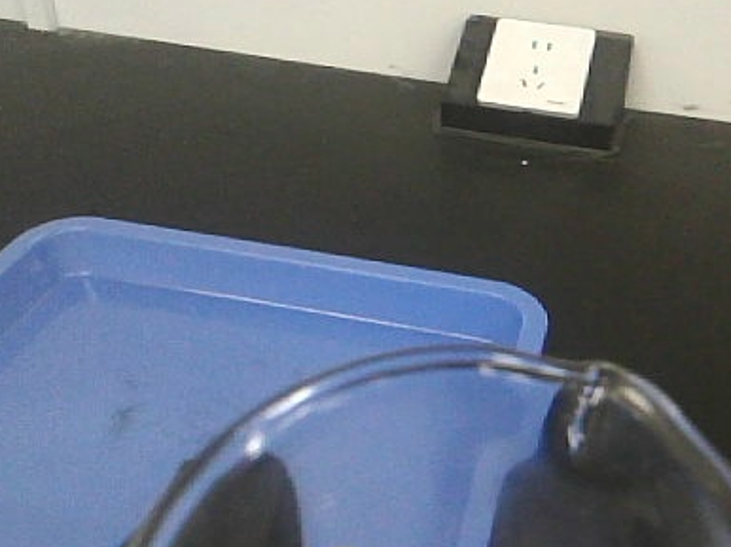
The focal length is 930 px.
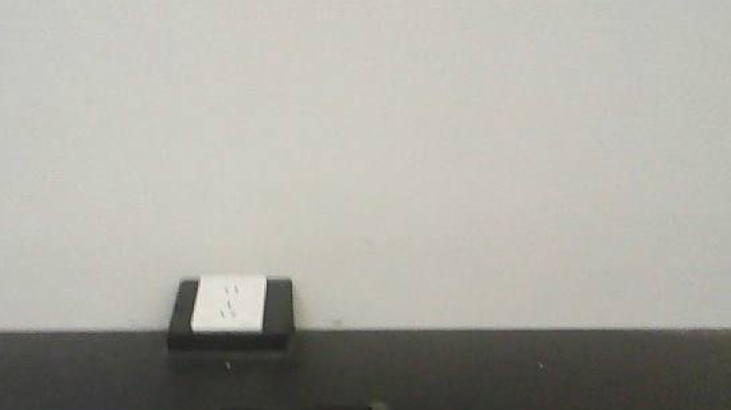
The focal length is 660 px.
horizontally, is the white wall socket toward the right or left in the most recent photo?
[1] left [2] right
[1]
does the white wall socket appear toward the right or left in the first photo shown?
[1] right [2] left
[1]
